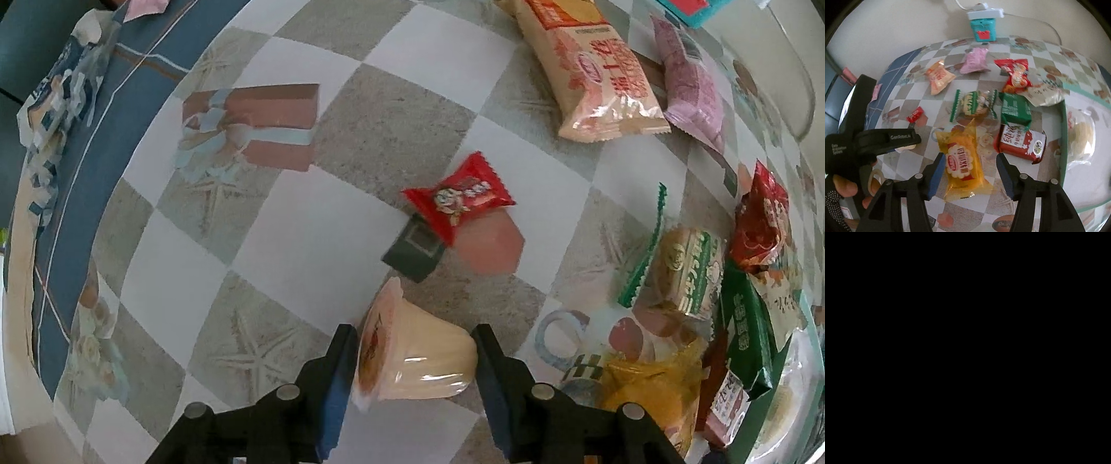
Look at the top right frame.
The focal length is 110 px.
closest between pixel 991,206 and pixel 995,94 ... pixel 991,206
pixel 962,87 camera depth (cm) ... 23
pixel 1026,187 z-depth (cm) ... 6
closest to lens, pixel 992,137 or pixel 988,193 ... pixel 988,193
